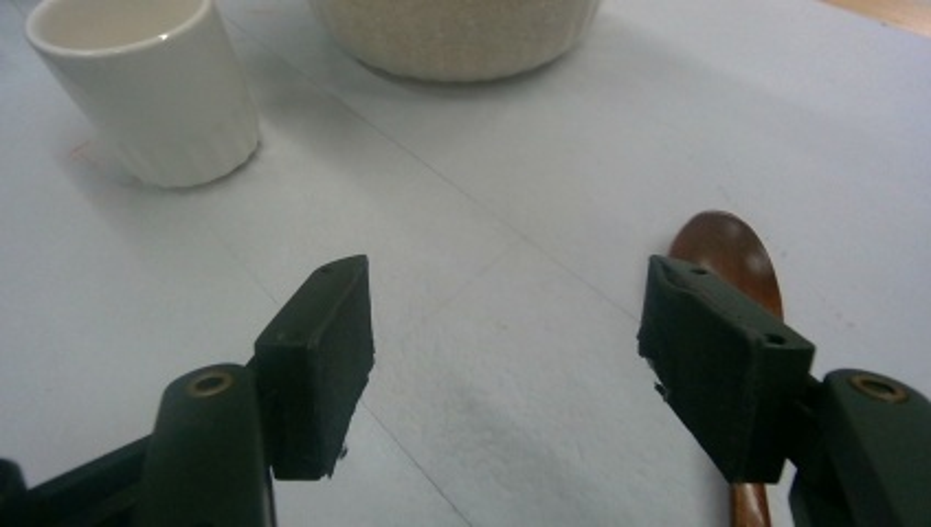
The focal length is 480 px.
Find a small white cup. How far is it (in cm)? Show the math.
Pixel: (137, 53)
Endpoints: (81, 108), (231, 50)
Size in pixels = √((231 - 81)² + (108 - 50)²) = 161 px
Actual size ≈ 5.9 cm
Depth = focal length × actual size / size in pixels = 480 × 5.9 / 161 = 17.6 cm
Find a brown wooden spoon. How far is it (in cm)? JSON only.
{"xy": [716, 242], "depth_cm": 17.7}
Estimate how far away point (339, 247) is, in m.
0.198
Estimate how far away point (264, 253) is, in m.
0.196
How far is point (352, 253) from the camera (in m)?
0.197
